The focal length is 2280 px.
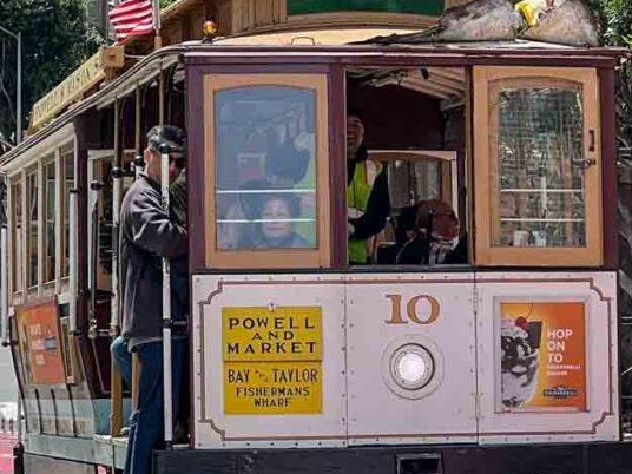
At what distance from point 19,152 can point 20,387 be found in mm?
2030

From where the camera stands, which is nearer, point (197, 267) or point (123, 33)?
point (197, 267)

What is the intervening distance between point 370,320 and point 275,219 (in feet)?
2.52

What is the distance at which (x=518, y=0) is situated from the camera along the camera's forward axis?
47.0ft

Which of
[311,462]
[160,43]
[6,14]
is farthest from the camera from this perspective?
[6,14]

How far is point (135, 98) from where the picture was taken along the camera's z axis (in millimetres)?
13901

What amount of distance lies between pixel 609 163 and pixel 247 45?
7.05 ft

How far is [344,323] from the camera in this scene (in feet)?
41.4

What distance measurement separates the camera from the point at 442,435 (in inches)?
498

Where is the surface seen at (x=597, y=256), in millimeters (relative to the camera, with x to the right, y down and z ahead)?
(1589, 110, 12877)

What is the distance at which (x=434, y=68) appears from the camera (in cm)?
1295

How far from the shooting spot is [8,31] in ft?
218

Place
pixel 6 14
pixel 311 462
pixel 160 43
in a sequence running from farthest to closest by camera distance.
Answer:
pixel 6 14 → pixel 160 43 → pixel 311 462

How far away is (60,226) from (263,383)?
12.1ft

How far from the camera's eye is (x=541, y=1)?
13.1m

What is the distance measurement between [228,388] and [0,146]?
5810 cm

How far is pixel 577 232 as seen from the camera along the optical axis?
12.9 m

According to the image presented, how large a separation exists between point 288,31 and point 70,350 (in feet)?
10.3

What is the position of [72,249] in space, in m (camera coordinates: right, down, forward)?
(-1.59, 0.08, 14.94)

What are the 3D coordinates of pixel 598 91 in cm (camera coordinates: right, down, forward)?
(160, -82, 1289)

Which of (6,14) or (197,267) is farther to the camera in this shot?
(6,14)

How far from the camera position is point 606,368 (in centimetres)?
1287
